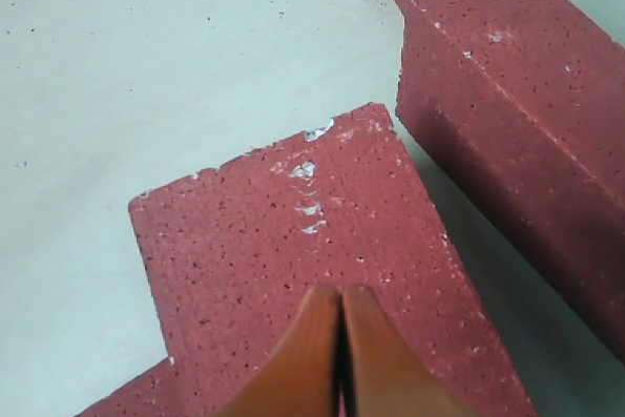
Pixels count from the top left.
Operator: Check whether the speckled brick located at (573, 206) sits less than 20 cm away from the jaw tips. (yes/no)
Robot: yes
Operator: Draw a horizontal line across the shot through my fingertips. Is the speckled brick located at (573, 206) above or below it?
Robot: above
